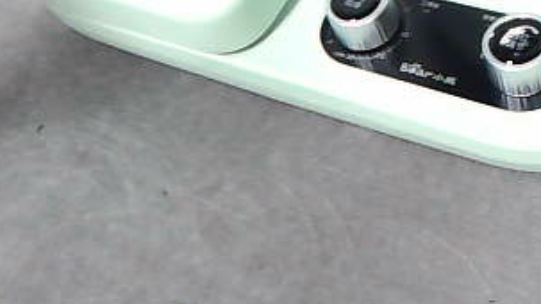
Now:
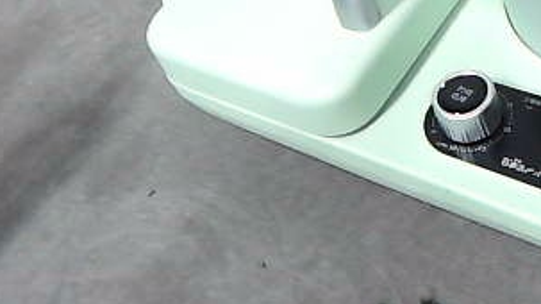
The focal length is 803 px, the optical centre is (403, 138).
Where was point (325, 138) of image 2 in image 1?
[219, 56]
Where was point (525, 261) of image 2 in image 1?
[432, 168]
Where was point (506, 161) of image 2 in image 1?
[405, 67]
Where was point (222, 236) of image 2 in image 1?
[119, 167]
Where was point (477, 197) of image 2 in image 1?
[377, 105]
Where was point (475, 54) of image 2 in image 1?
out of view
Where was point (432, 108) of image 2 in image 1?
[327, 16]
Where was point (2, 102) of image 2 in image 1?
out of view
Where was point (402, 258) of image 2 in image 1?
[308, 174]
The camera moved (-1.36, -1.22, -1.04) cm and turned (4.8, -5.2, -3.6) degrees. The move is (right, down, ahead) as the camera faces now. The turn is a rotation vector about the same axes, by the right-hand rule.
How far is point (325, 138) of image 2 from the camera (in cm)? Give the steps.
Same point in image 1: (219, 56)
Lens distortion: small
Without the rotation = (219, 56) rotated by (-4.8, 5.2, 3.6) degrees = (298, 115)
Parallax in x = 298 - 325 = -27 px
Pixels from centre = 298 - 403 = -105 px
Depth = (focal length * move right - pixels from centre * move ahead) / parallax = (803 * (-1.36) - (-105) * (-1.04)) / (-27) = (-1092.08 - 109.2) / (-27) = -1201.28 / (-27) = 44.5 cm
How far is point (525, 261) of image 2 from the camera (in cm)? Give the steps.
Same point in image 1: (432, 168)
Lens distortion: small
Without the rotation = (432, 168) rotated by (-4.8, 5.2, 3.6) degrees = (502, 240)
Parallax in x = 502 - 525 = -23 px
Pixels from centre = 502 - 403 = 99 px
Depth = (focal length * move right - pixels from centre * move ahead) / parallax = (803 * (-1.36) - 99 * (-1.04)) / (-23) = (-1092.08 - (-102.96)) / (-23) = -989.12 / (-23) = 43.0 cm
